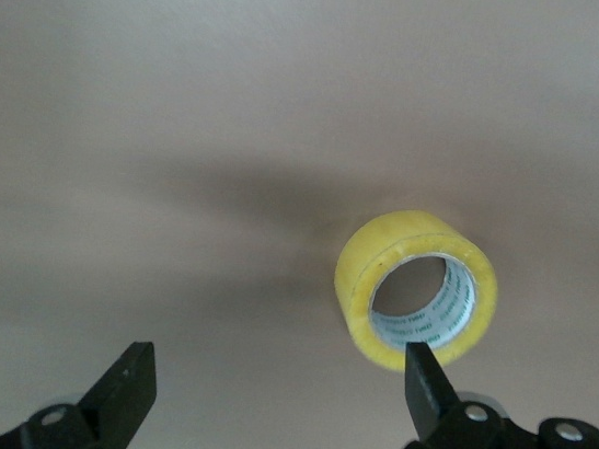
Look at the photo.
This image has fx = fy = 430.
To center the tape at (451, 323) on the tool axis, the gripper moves 5 in to the right and 2 in down.
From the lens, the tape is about 13 in away.
